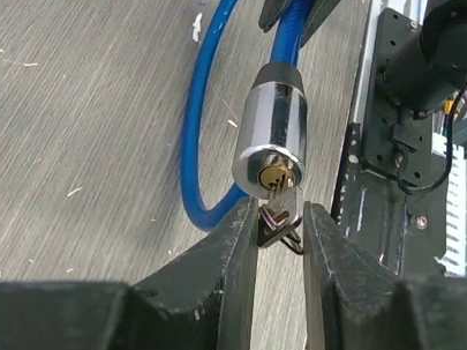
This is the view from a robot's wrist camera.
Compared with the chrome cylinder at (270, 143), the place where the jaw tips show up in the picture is lower.
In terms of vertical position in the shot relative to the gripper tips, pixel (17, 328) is further down.
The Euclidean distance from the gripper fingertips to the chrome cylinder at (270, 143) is 21 millimetres.
